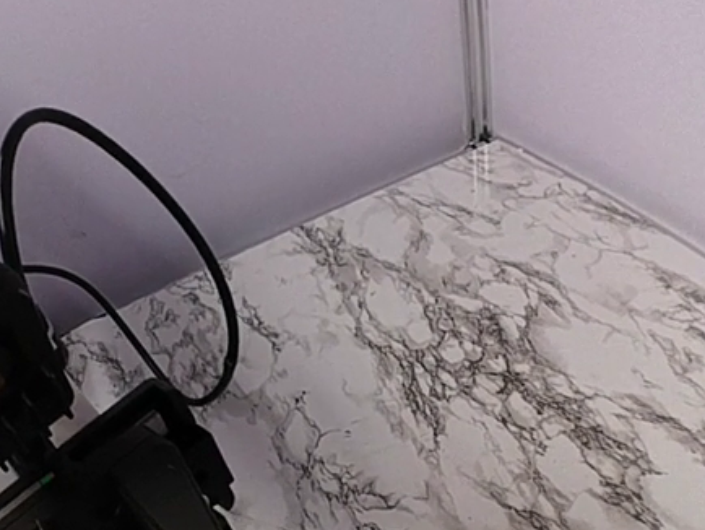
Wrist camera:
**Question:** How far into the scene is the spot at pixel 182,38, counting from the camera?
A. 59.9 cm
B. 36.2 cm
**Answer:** A. 59.9 cm

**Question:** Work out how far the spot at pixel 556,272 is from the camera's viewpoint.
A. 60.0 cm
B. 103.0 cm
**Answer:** A. 60.0 cm

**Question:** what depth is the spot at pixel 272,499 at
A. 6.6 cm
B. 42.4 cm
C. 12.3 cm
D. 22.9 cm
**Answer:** B. 42.4 cm

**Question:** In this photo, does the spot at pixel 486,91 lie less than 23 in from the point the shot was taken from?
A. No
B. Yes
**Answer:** A. No

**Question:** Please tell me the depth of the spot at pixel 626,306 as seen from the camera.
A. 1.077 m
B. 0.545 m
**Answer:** B. 0.545 m

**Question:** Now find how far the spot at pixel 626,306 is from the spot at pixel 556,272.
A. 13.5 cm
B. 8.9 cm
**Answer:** B. 8.9 cm

